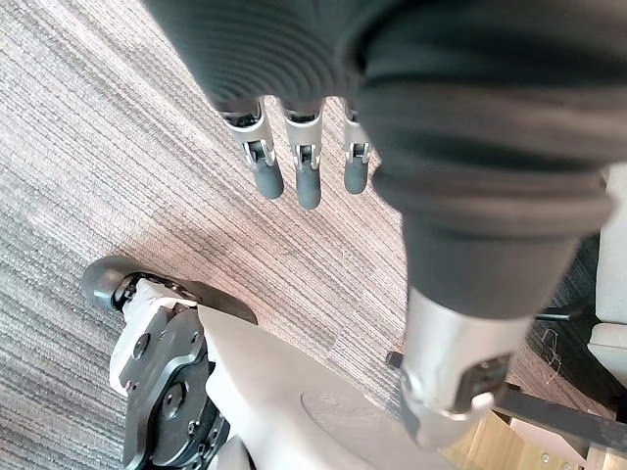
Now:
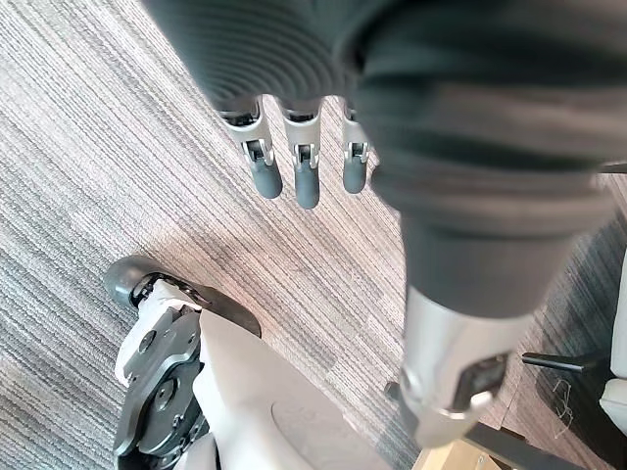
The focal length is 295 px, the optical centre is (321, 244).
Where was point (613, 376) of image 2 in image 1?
[599, 321]
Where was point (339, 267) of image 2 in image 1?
[329, 246]
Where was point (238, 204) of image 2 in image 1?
[215, 190]
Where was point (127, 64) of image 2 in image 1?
[70, 43]
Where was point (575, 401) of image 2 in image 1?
[562, 348]
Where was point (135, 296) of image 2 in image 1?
[117, 299]
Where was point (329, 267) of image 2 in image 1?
[319, 247]
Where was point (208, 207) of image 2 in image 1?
[183, 196]
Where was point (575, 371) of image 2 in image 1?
[562, 320]
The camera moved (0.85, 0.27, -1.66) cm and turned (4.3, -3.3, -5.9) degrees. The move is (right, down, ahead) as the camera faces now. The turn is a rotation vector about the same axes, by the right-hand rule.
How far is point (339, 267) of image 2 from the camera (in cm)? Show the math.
In image 1: (329, 246)
Lens distortion: small
With the camera's turn undone = (329, 246) rotated by (-4.3, 3.3, 5.9) degrees = (345, 270)
Disparity in x = 345 - 339 = 6 px, too small to triangulate
Depth ≈ 48.8 cm
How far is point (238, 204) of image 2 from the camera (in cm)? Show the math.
In image 1: (215, 190)
Lens distortion: small
With the camera's turn undone = (215, 190) rotated by (-4.3, 3.3, 5.9) degrees = (240, 204)
Disparity in x = 240 - 238 = 2 px, too small to triangulate
Depth ≈ 43.6 cm
